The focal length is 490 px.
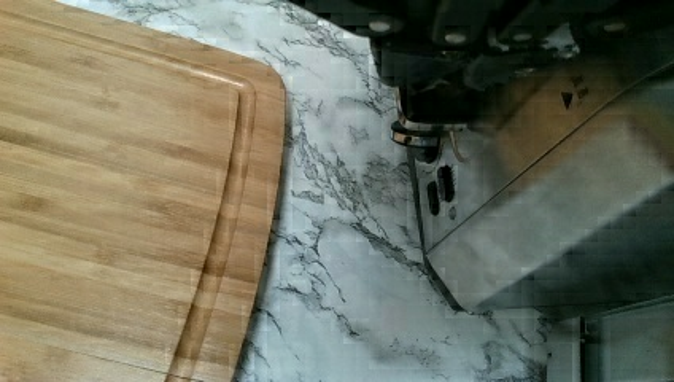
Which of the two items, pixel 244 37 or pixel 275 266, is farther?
pixel 244 37

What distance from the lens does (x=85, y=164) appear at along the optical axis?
0.761 feet

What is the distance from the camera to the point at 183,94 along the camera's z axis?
258 mm

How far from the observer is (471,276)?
0.677ft

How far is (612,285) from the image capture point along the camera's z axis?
22.5cm

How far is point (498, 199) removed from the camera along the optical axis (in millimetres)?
175

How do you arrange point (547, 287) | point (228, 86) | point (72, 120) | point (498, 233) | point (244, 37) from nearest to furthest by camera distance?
point (498, 233)
point (547, 287)
point (72, 120)
point (228, 86)
point (244, 37)

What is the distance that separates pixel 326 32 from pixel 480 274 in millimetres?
192

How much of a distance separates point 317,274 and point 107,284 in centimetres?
9.6

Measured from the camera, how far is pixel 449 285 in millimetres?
224

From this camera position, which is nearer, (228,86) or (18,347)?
(18,347)

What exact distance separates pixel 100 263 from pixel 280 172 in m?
0.091

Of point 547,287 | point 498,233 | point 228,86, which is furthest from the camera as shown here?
point 228,86

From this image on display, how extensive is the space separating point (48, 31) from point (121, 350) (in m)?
0.173

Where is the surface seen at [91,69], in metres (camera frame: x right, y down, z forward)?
(-0.131, -0.060, 0.254)

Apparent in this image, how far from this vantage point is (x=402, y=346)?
242mm

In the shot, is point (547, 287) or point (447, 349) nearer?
point (547, 287)

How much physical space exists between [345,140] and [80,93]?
5.53 inches

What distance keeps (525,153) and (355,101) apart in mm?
156

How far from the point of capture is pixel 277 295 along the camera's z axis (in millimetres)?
241

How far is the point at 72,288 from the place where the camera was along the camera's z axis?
209mm

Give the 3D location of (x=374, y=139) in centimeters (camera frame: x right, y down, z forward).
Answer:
(1.8, -2.7, 29.0)

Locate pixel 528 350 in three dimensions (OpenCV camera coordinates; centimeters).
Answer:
(9.5, 8.5, 25.3)
